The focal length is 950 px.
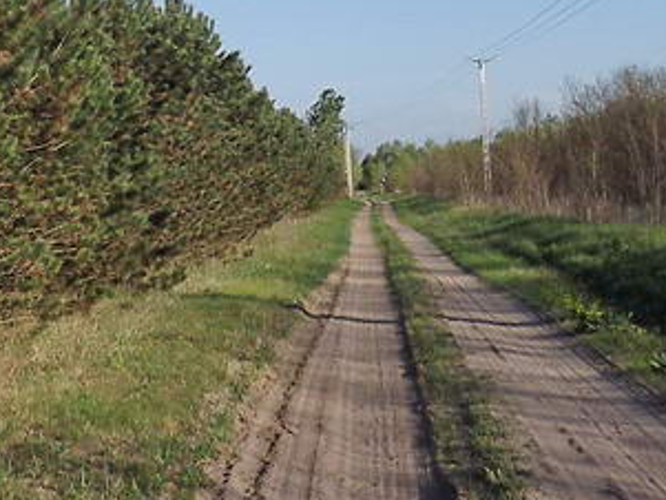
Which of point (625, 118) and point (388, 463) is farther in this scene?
point (625, 118)

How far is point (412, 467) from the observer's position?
7516 millimetres

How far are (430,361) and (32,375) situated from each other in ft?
15.0

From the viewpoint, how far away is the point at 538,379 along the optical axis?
416 inches

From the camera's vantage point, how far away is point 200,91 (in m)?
22.3

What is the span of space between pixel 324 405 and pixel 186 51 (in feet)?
40.7

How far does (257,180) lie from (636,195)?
14.2 meters

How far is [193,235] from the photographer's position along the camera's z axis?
21932mm

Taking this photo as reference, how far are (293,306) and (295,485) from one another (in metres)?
10.0

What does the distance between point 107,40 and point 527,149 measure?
3803 cm

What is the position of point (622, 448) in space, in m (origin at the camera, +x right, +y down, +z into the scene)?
(2.26, 1.51, 7.90)

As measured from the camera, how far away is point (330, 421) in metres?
9.06

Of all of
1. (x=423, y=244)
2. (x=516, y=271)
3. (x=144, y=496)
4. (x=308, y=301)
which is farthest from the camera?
(x=423, y=244)

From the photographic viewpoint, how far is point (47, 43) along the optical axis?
11.8 meters

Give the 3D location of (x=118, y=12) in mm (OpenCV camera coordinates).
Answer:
(-3840, -4246, 16408)

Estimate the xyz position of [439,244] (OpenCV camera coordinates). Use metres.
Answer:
(3.77, -0.29, 34.70)

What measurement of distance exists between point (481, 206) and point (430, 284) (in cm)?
3246

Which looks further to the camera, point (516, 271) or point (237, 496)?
point (516, 271)

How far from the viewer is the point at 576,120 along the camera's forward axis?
43.1 meters

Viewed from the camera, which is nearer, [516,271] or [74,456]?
[74,456]

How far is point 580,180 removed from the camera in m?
41.5

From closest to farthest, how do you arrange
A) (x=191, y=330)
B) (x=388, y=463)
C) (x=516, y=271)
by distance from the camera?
1. (x=388, y=463)
2. (x=191, y=330)
3. (x=516, y=271)

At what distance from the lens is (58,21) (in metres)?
11.7
